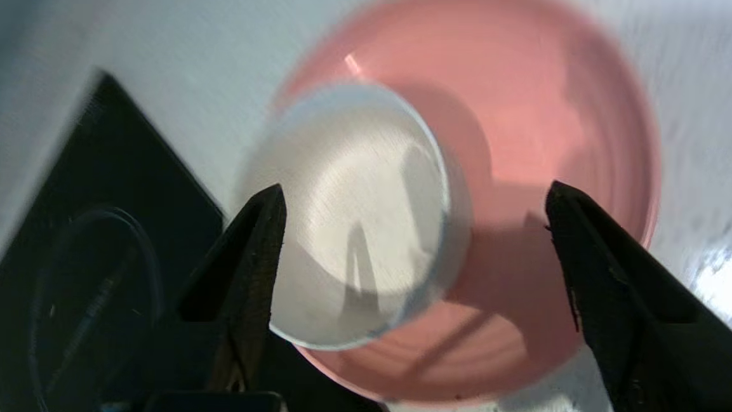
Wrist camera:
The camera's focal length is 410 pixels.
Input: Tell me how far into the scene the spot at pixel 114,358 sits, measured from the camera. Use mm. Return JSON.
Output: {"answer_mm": 332}
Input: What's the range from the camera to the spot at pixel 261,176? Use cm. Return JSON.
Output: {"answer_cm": 22.7}
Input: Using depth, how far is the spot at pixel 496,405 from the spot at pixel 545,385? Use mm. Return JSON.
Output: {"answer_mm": 26}
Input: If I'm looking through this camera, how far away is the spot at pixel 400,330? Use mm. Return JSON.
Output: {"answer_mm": 208}
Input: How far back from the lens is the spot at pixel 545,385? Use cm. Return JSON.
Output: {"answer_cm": 17.4}
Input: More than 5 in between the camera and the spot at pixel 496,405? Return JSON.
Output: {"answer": true}
